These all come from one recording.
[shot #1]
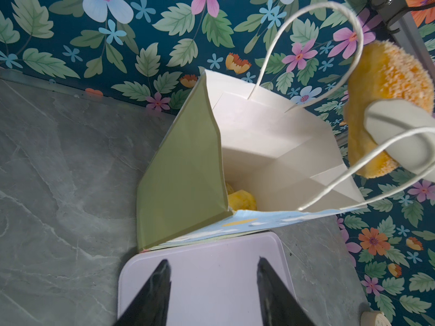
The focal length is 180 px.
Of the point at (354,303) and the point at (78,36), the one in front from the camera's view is the point at (78,36).
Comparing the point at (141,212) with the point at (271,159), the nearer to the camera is the point at (141,212).
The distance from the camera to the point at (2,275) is 8.5 inches.
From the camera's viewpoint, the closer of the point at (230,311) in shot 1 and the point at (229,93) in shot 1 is the point at (229,93) in shot 1.
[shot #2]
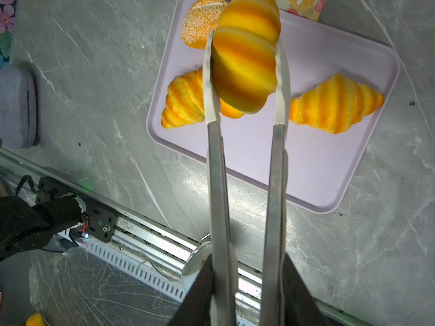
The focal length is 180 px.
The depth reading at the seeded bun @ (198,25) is 11.0 inches.
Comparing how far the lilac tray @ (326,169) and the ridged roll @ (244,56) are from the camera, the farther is the lilac tray.
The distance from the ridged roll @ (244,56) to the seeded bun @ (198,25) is 8.3 inches.
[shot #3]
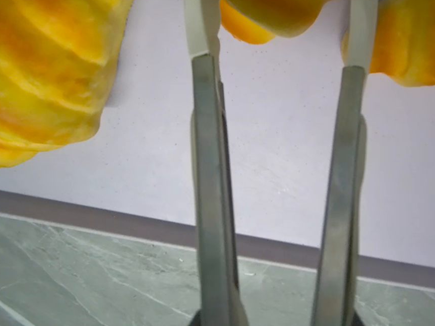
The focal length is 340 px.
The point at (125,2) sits 6.6 inches from the camera.
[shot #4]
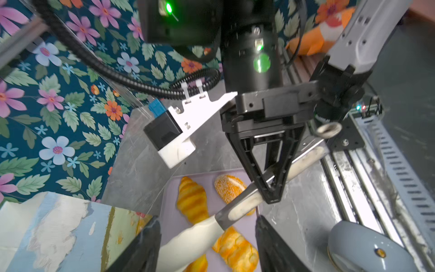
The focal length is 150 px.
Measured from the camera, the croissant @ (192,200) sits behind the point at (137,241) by 11.9 inches.
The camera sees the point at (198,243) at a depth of 6.1 inches.
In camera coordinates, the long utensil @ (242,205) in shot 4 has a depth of 6.2 inches.
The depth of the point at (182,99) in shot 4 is 6.6 inches.
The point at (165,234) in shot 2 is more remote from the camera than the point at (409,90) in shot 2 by 6.8 inches.
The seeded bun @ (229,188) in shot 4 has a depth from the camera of 13.7 inches.
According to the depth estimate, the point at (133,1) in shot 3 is 6.9 inches from the camera.
